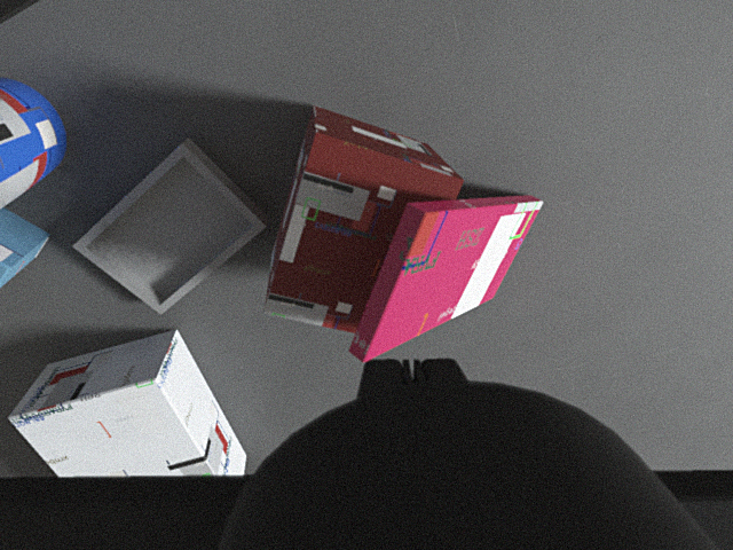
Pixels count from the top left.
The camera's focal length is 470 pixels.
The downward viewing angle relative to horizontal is 61°.
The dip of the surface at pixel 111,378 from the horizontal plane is 90°.
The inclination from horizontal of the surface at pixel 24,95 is 86°.
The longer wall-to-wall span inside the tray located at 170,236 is 0.064 m.
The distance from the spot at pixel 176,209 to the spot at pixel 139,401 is 0.093 m.
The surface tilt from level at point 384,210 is 0°.
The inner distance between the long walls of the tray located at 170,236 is 0.042 m.
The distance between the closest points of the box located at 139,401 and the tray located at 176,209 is 0.017 m.
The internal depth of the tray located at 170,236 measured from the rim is 0.008 m.
